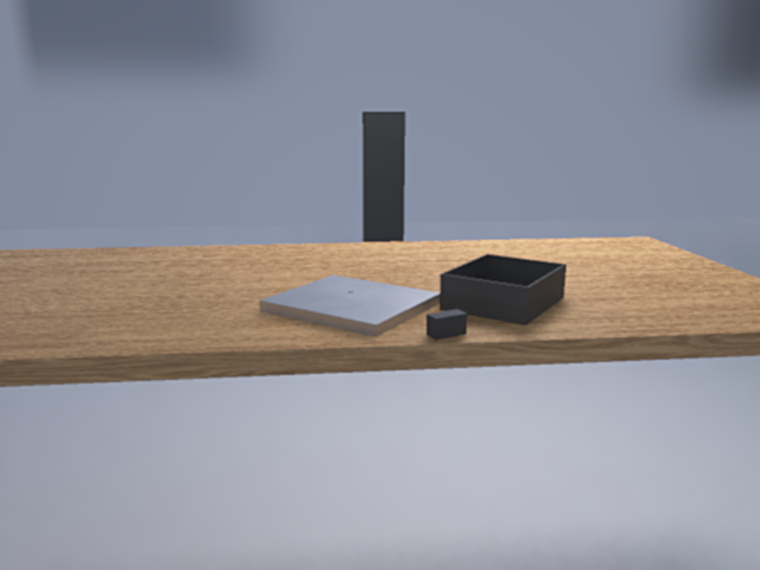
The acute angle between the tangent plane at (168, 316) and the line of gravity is 90 degrees.
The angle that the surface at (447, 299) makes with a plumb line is 0 degrees.
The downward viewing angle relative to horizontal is 15 degrees.
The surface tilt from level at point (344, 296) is 0 degrees.
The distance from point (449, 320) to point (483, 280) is 9 centimeters.
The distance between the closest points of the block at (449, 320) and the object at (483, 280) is 6 centimeters.
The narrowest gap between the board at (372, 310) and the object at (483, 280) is 1 centimeter.
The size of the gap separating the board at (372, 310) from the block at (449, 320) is 5 centimeters.
